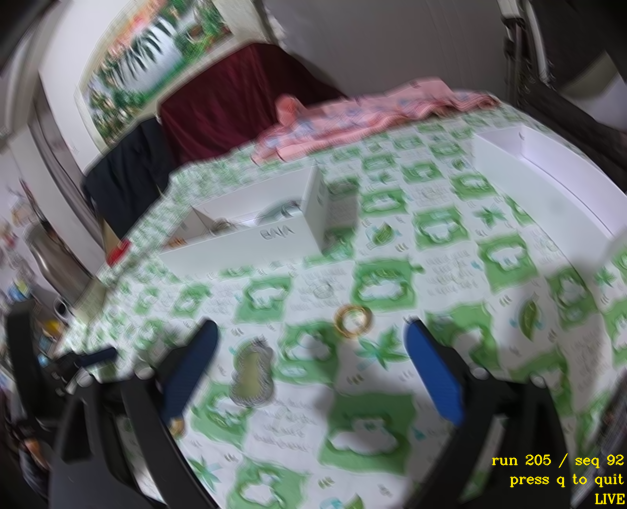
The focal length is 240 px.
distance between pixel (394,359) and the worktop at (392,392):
0.019 m
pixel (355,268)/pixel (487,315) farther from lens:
pixel (355,268)
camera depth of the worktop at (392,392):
0.106 m
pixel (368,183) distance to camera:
0.254 m
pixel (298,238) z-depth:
0.191 m
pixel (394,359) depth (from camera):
0.119 m
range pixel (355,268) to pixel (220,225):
0.186 m
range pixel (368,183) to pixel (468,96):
0.392 m
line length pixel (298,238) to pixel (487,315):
0.147 m
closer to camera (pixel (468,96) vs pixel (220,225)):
pixel (220,225)
